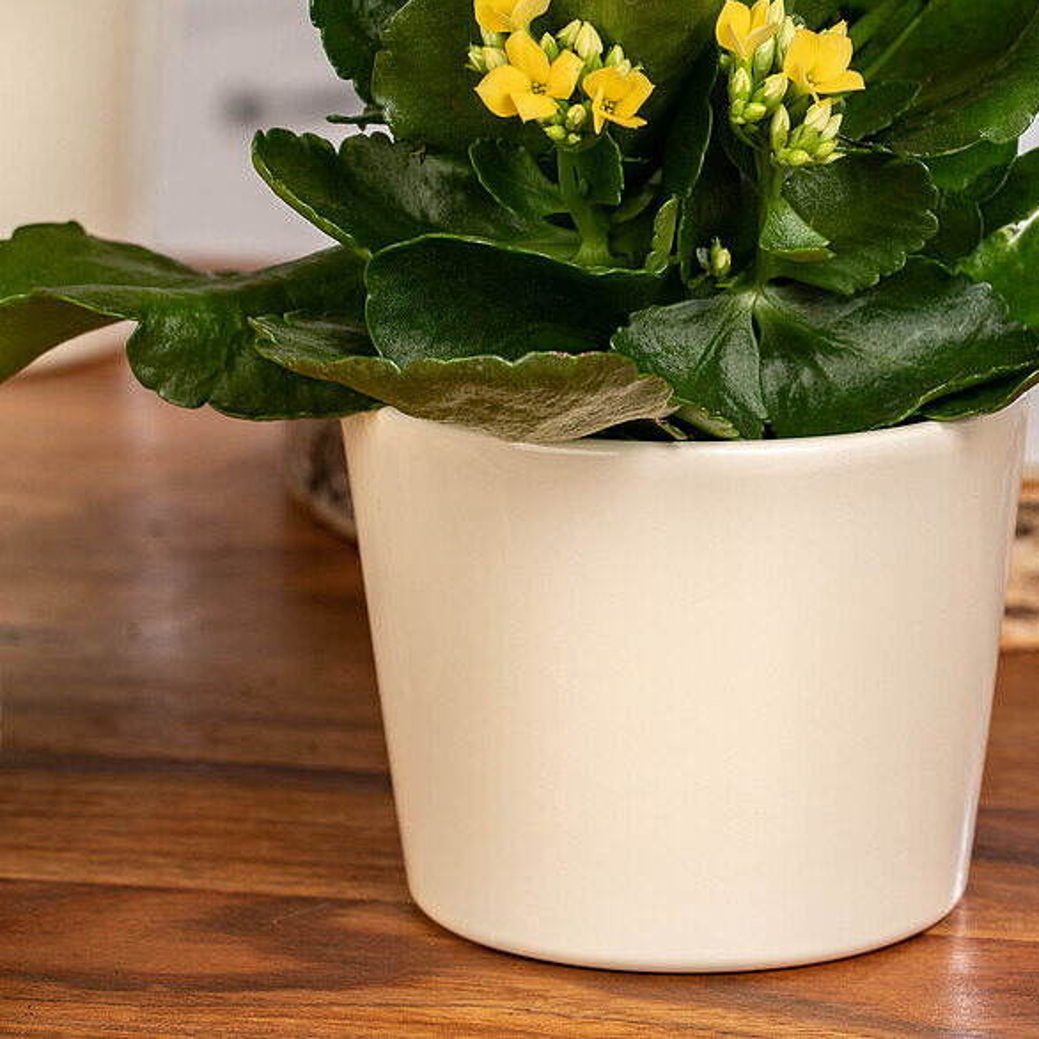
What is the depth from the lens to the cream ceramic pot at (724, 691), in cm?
96.1
